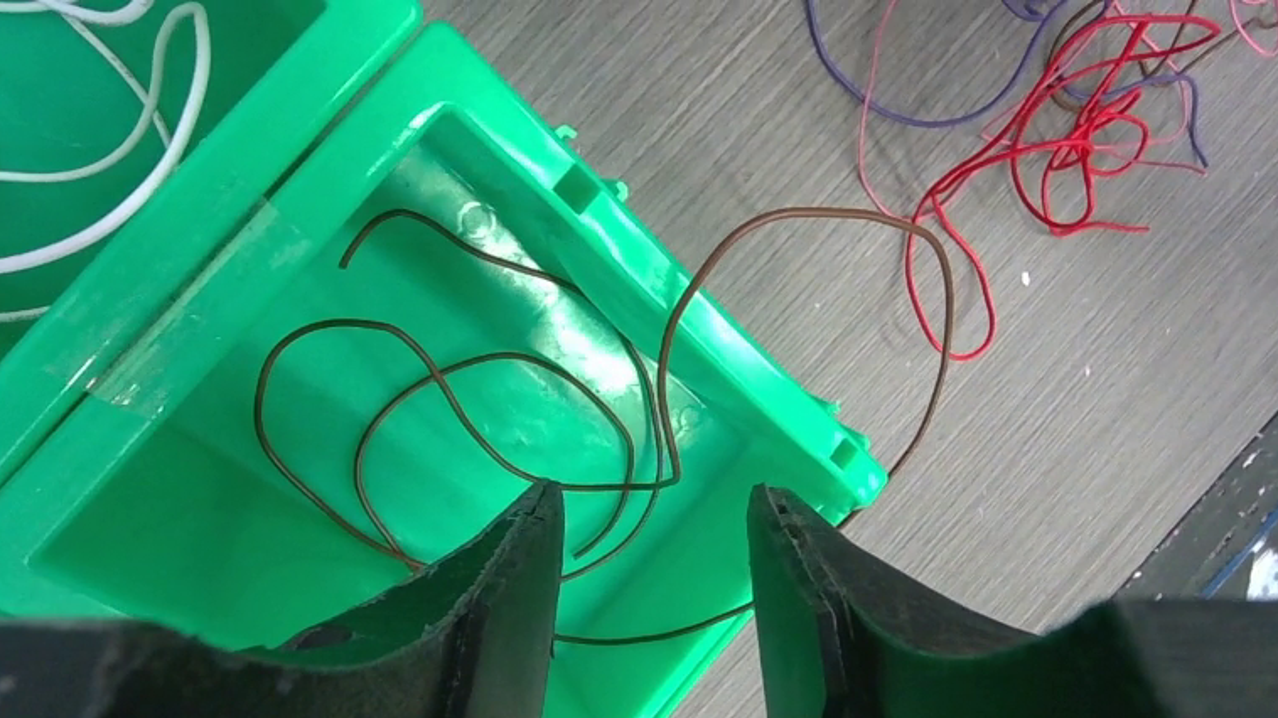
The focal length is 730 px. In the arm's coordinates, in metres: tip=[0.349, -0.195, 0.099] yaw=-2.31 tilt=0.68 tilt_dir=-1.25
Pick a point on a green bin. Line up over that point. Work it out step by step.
Green bin: pixel (171, 535)
Where the gripper would land: (567, 393)
Offset right in the image: about -0.095 m
Offset up in the image: about -0.008 m
Image right, in the arm's axes = (cos(yaw), sin(yaw)) = (cos(-2.31), sin(-2.31)) = (-0.674, -0.739)
Image up, in the arm's axes = (-sin(yaw), cos(yaw)) = (0.739, -0.674)
Move = offset right * image right + offset up * image up = -0.095 * (-0.674, -0.739) + (-0.008) * (0.739, -0.674) = (0.058, 0.076) m
New position = tip + move = (0.349, -0.195) + (0.058, 0.076) = (0.407, -0.119) m
Length of the move = sqrt(0.058^2 + 0.076^2) = 0.096 m
Lined up already (within 0.02 m)? 0.096 >= 0.02, so no
